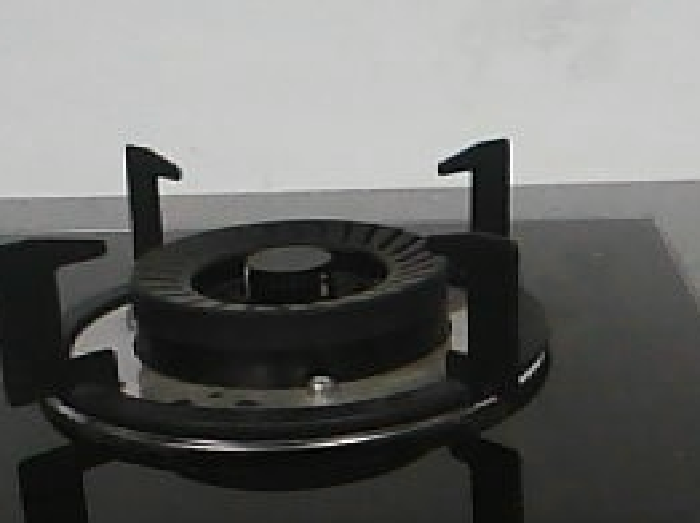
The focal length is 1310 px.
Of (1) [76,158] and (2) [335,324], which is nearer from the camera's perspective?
(2) [335,324]

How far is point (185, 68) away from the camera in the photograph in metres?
0.728

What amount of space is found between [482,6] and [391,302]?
1.066 feet

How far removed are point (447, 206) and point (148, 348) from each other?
0.294m

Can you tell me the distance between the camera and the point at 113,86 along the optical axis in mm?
735

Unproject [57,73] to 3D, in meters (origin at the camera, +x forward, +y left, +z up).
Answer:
(0.735, 0.159, 0.102)

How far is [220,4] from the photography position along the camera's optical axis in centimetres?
71.5

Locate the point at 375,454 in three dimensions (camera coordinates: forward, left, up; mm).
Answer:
(380, -7, -56)

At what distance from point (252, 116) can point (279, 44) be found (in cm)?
4.3

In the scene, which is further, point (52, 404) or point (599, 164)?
point (599, 164)

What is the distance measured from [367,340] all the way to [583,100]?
13.52 inches

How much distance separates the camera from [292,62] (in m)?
0.722

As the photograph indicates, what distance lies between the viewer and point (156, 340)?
1.405 ft

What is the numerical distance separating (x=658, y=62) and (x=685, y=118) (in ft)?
0.114

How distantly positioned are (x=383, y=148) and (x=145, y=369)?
1.081ft

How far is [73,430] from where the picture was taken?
40.4cm

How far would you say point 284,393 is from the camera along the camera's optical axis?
1.335 feet

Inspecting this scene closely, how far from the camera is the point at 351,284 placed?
461 mm

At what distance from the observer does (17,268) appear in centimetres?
39.5

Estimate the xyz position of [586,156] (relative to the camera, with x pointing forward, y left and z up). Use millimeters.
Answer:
(727, -131, 58)

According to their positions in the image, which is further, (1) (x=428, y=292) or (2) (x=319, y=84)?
(2) (x=319, y=84)
